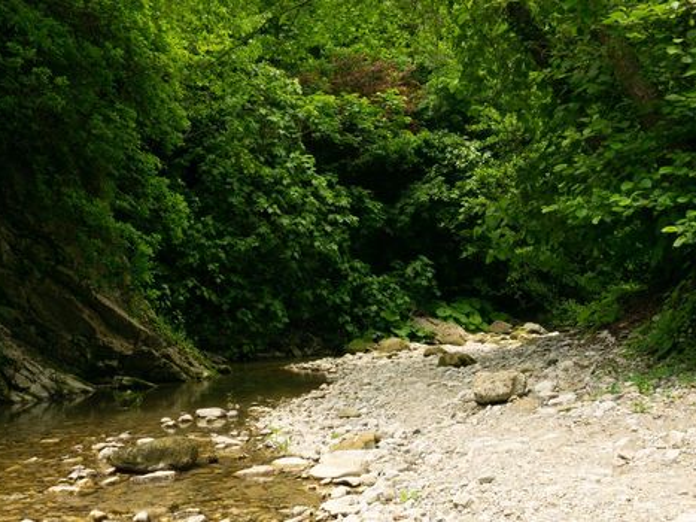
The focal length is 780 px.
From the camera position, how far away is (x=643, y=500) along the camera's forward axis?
10.8ft

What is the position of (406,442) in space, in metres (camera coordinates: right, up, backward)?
(0.41, -1.27, -5.46)

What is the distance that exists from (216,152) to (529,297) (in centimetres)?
1024

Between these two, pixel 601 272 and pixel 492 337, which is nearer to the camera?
pixel 601 272

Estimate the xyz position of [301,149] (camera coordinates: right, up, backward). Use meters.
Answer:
(-1.03, 2.48, -17.36)

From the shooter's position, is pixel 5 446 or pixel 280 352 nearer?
pixel 5 446

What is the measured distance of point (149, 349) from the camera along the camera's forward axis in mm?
10727

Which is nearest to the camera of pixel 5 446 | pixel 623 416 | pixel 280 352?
pixel 623 416

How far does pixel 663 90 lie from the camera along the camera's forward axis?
656 cm

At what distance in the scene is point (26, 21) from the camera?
897 centimetres

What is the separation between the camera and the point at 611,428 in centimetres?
459

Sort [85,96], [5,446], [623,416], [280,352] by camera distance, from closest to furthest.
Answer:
1. [623,416]
2. [5,446]
3. [85,96]
4. [280,352]

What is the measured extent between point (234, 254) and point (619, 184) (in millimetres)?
9632

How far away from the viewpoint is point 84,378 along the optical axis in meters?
10.00

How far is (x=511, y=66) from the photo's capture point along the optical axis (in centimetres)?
821

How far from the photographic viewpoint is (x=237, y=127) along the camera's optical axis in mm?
14706

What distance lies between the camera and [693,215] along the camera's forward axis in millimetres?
5430

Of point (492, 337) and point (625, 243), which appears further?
point (492, 337)

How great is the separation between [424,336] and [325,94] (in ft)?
22.4

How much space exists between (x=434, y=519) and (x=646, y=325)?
494cm

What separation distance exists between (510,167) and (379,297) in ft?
25.7

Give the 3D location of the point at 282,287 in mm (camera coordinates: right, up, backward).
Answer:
(-1332, -529, -15756)

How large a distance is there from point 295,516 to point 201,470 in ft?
4.70
